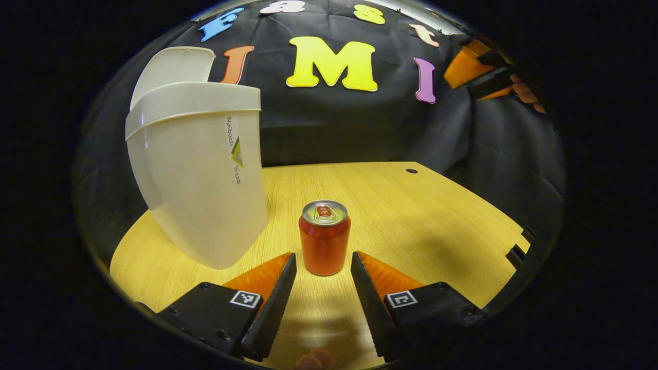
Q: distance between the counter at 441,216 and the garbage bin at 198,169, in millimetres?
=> I'd say 469 mm.
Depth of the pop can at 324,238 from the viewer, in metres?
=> Close to 0.161 m.
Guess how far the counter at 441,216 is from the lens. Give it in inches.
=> That's 12.9 in.
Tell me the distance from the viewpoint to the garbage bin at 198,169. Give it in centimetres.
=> 13.1 cm from the camera.
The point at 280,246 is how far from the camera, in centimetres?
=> Depth: 25.1 cm.
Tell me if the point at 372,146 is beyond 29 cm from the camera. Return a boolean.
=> True
